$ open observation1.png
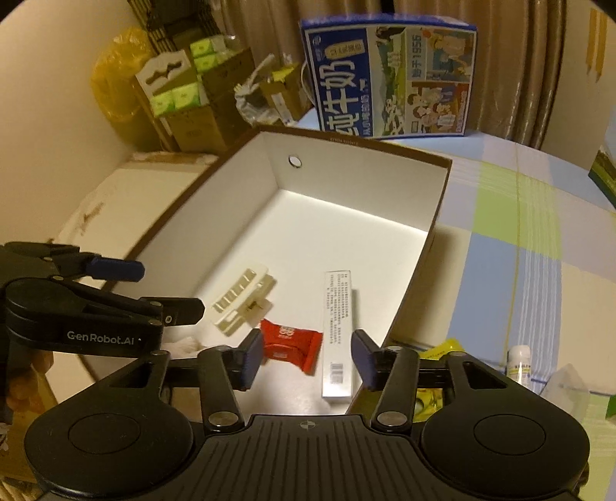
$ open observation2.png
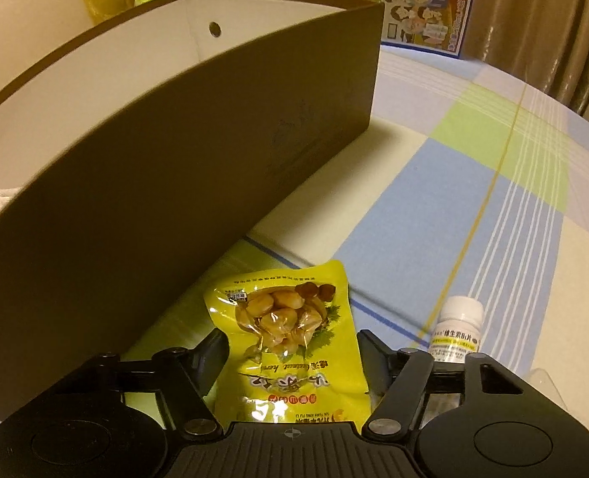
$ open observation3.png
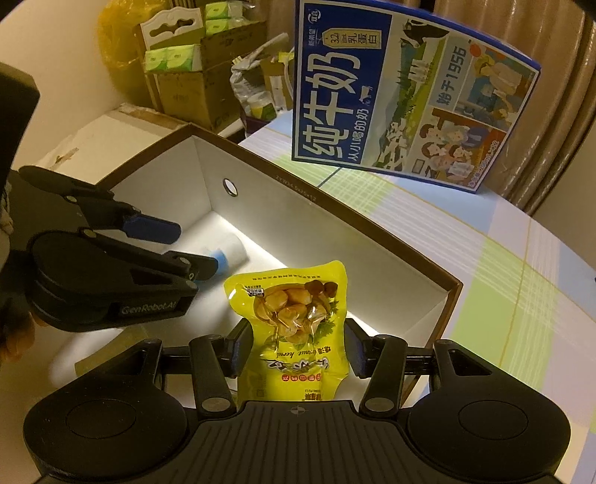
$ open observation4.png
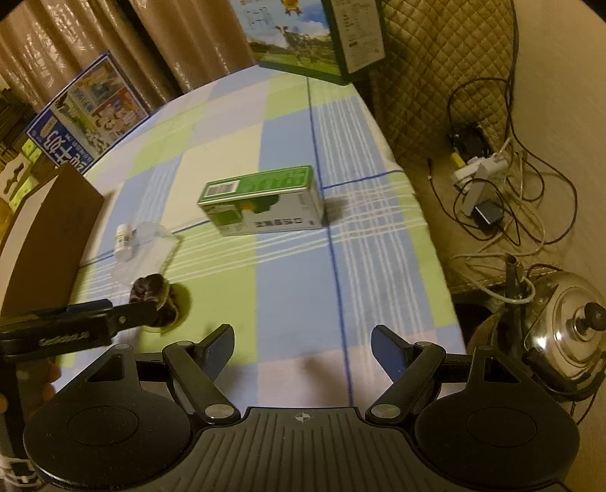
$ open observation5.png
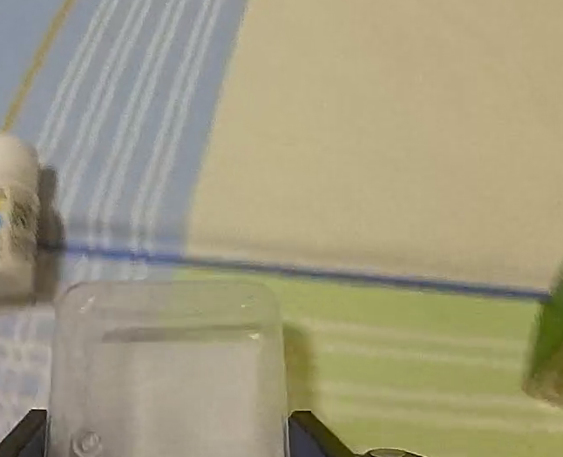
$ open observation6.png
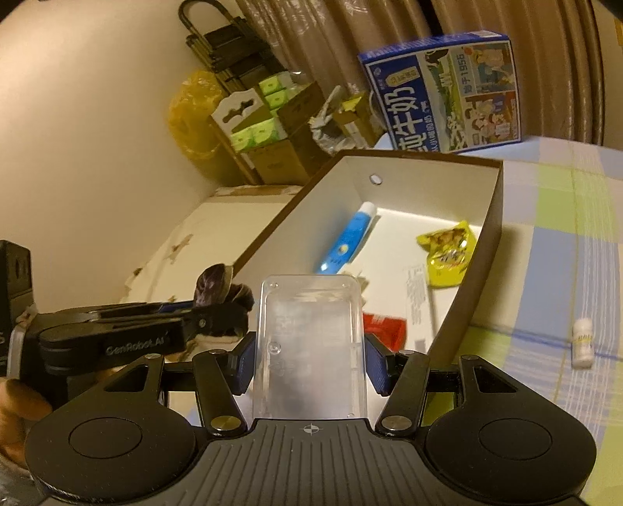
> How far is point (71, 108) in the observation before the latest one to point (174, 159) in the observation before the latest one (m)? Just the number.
0.047
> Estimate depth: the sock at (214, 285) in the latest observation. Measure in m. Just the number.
0.204
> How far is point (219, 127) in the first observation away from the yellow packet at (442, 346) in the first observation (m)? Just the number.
1.056
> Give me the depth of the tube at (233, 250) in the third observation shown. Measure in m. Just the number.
0.277
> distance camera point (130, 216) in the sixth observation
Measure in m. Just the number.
1.327
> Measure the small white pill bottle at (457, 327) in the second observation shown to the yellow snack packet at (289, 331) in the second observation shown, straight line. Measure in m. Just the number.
0.083
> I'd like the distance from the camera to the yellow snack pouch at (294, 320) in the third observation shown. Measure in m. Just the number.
0.140
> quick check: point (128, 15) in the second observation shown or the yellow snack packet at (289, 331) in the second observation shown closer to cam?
yellow snack packet at (289, 331) in the second observation shown
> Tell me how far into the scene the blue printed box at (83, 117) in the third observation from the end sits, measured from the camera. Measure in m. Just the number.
0.454
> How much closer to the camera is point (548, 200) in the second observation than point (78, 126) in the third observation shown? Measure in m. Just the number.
0.761
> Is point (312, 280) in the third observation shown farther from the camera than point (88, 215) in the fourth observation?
no
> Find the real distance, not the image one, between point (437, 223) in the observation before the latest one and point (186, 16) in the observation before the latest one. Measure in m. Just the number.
0.125
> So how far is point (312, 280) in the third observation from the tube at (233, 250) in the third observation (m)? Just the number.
0.144
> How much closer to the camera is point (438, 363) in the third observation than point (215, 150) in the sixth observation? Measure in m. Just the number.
1.302
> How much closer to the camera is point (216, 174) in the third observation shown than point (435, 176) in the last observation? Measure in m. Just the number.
0.107
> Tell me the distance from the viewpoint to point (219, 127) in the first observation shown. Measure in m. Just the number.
0.976
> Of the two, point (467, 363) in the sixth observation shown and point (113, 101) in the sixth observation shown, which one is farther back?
point (113, 101) in the sixth observation shown
